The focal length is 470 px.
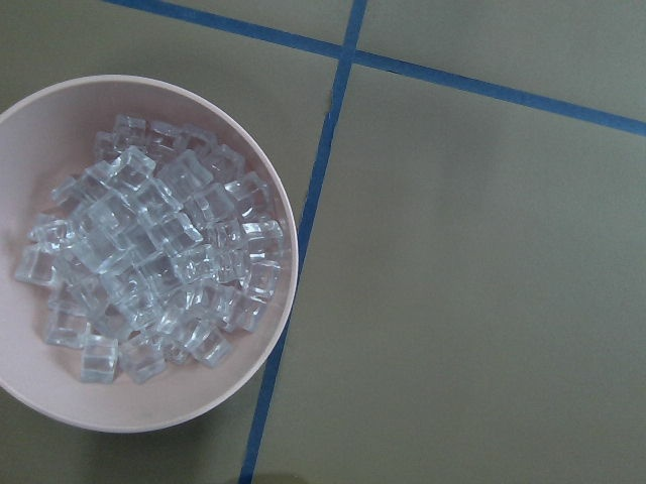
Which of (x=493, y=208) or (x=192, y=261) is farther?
(x=493, y=208)

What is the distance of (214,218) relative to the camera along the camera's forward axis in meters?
0.303

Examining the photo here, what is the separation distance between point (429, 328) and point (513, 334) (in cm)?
6.7

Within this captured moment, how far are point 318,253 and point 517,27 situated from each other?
0.750 feet

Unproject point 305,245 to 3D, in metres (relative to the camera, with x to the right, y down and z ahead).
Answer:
(-0.015, 0.004, 0.360)

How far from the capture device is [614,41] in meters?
0.356

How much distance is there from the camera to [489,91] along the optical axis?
1.167 feet

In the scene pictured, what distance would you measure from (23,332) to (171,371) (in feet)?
0.315

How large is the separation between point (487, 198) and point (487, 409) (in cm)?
16.9

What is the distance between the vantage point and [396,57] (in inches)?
13.87

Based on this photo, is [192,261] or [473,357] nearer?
[192,261]

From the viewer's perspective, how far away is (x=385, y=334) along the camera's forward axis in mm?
366

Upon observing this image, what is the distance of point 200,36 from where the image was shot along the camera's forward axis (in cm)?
34.8

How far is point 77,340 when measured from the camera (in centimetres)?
31.3

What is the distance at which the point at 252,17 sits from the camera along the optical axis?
0.348m

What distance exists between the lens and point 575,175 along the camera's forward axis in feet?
1.187

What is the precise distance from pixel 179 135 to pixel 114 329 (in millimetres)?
137

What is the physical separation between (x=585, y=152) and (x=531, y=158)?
0.043 meters

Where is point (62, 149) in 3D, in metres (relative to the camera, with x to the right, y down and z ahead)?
(-0.171, -0.059, 0.304)

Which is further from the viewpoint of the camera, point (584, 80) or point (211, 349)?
point (584, 80)

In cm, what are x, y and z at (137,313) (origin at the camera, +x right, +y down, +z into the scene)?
(-12.2, 4.8, 30.5)
